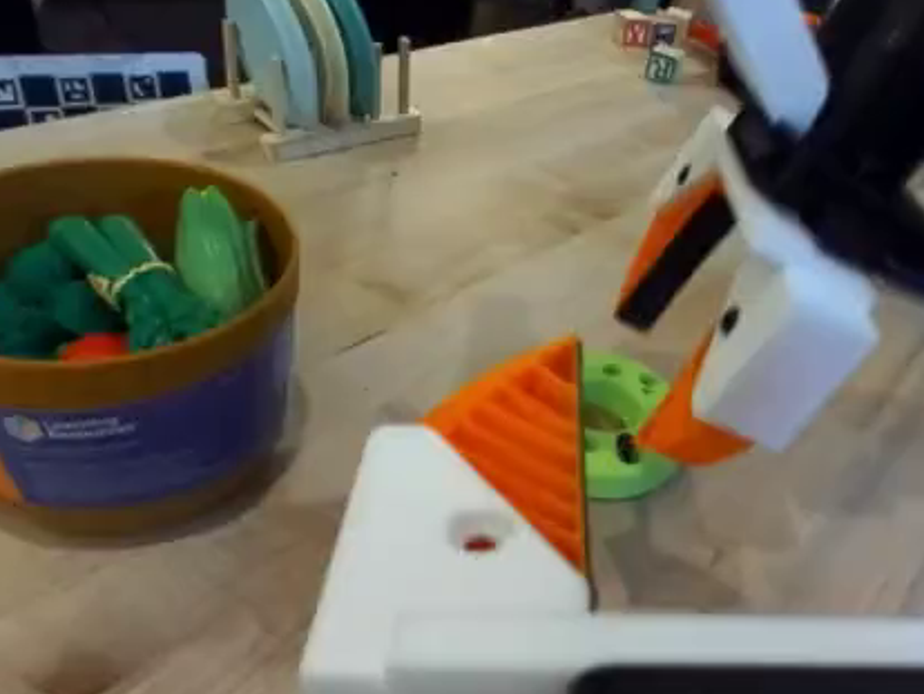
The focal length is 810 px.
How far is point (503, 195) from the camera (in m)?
0.589
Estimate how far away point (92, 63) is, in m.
1.375
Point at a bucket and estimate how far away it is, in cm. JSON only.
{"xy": [110, 445], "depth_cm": 27.1}
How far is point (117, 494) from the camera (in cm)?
28.8
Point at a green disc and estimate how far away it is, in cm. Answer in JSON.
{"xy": [626, 471], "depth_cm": 36.6}
